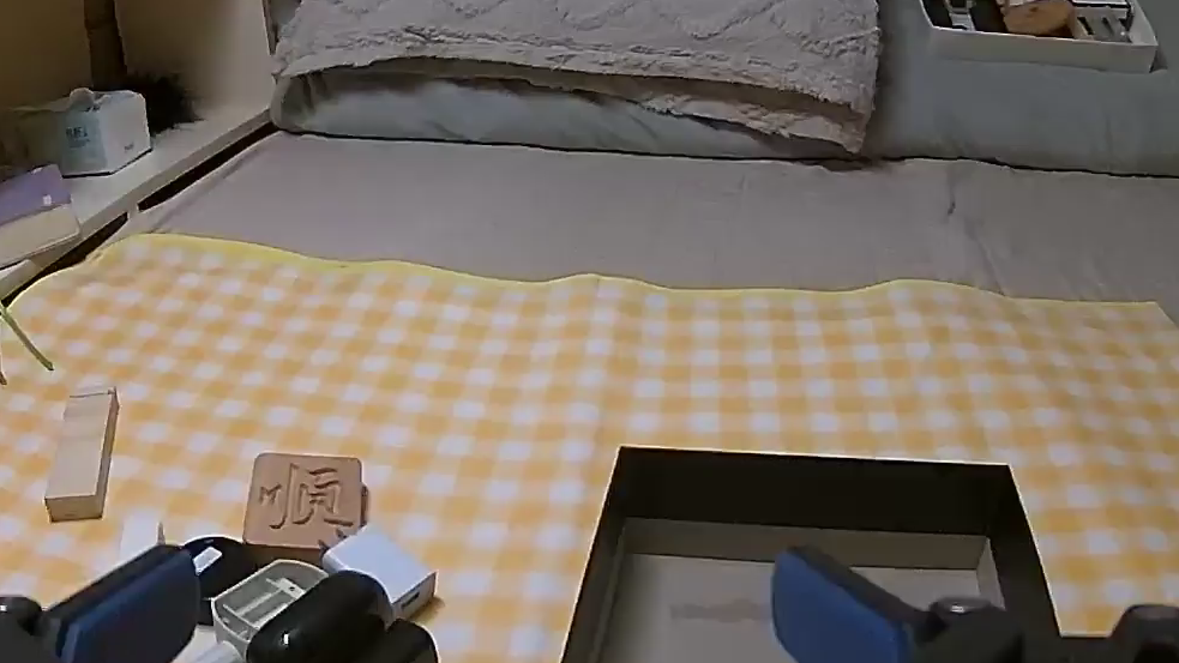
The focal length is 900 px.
[request] Does the small wooden block at column 302, row 502 have a width below 20 cm?
[reply] Yes
[request] Which side of the image would the small wooden block at column 302, row 502 move toward on its way to the yellow checked cloth at column 488, row 405, the left or the right?
[reply] Right
[request] In image coordinates, must the white charger block at column 368, row 550 move up or down to reach the yellow checked cloth at column 488, row 405?
[reply] Up
[request] right or left: to end up in the horizontal centre of the frame, which way does the white charger block at column 368, row 550 move?
[reply] Right
